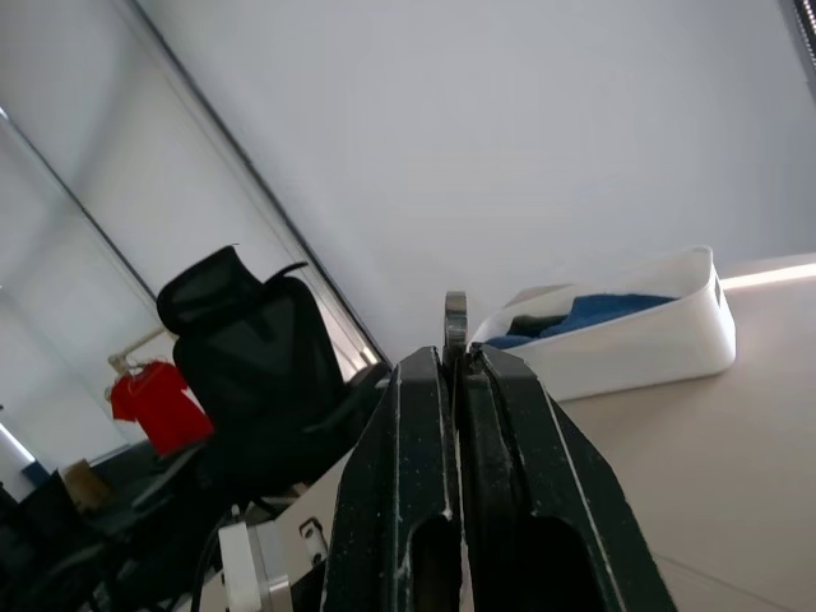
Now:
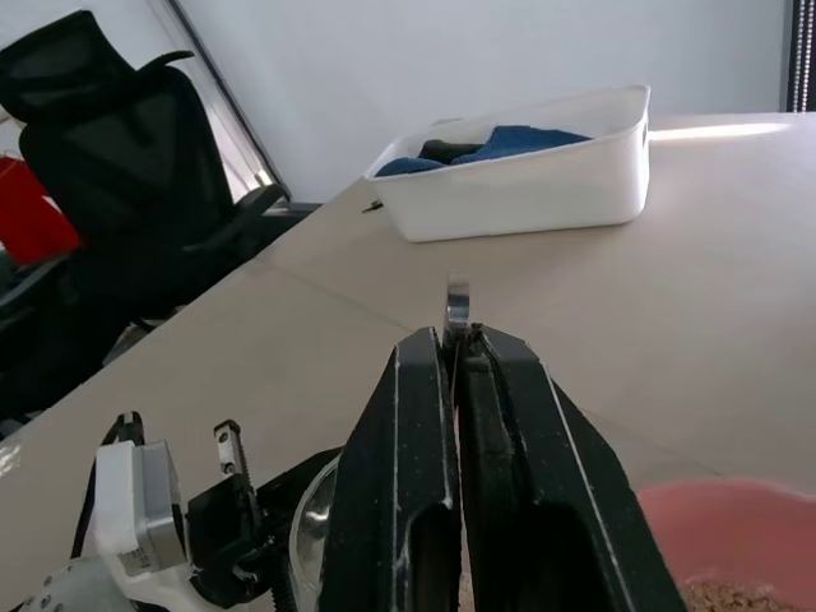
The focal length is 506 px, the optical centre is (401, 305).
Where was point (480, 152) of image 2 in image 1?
[565, 322]
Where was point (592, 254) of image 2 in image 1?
[692, 407]
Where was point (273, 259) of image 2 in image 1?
hidden
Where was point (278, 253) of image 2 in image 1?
hidden
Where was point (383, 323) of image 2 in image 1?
hidden
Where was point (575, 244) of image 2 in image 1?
[674, 398]
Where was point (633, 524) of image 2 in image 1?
on the gripper
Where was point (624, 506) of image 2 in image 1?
on the gripper
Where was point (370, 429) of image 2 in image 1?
on the gripper
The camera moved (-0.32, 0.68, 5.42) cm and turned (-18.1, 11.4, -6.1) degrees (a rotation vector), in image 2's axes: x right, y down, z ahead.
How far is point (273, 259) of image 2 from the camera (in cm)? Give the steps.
Same point in image 1: hidden, so can't triangulate
Depth ≈ 68.5 cm
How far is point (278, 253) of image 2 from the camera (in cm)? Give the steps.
Same point in image 1: hidden, so can't triangulate
Depth ≈ 69.3 cm
